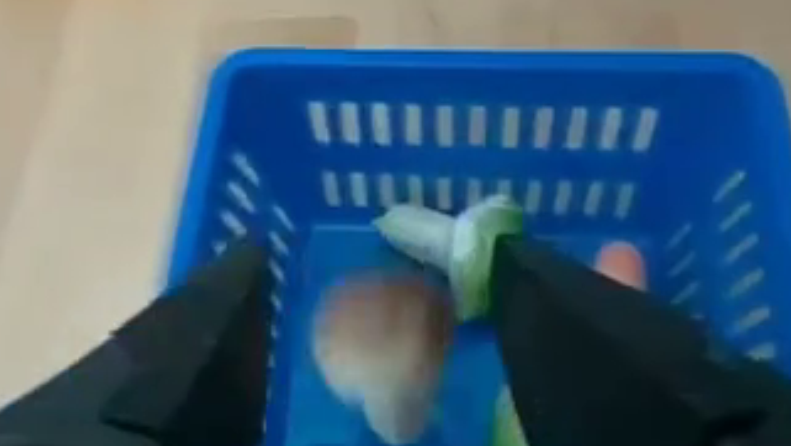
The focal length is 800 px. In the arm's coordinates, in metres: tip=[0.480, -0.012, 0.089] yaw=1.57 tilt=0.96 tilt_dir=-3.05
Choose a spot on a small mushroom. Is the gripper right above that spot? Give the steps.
Small mushroom: at (385, 314)
Going straight down, the gripper lands at: (399, 378)
Error right in the picture: about -0.002 m
Error up in the picture: about 0.011 m
Picture right, in the arm's axes = (cos(yaw), sin(yaw)) = (cos(1.57), sin(1.57)) = (0.001, 1.000)
Picture up, in the arm's axes = (-sin(yaw), cos(yaw)) = (-1.000, 0.001)
Move = error right * picture right + error up * picture up = -0.002 * (0.001, 1.000) + 0.011 * (-1.000, 0.001) = (-0.011, -0.002) m
Target = tip + move = (0.480, -0.012) + (-0.011, -0.002) = (0.469, -0.014) m
Length of the move = sqrt((-0.011)^2 + (-0.002)^2) = 0.011 m
Lined up (within 0.02 m)? 0.011 < 0.02, so yes
